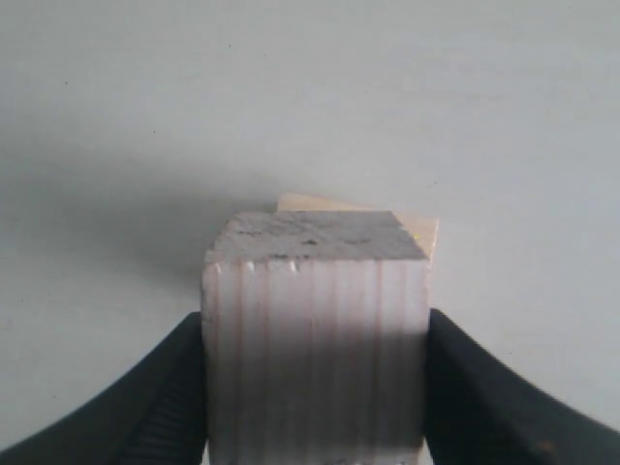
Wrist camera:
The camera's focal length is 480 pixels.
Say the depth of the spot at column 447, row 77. 31 cm
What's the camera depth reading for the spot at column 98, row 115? 34 cm
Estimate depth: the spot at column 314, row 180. 32 cm
